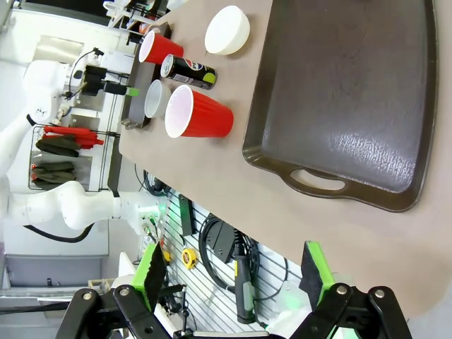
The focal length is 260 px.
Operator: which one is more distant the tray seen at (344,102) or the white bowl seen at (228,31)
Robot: white bowl
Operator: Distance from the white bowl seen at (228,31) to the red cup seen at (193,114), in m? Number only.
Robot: 0.192
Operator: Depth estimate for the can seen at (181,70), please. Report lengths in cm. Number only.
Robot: 49.4
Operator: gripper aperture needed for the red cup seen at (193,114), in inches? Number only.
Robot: 3.1
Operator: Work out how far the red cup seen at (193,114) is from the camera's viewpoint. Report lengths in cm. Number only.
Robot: 42.1
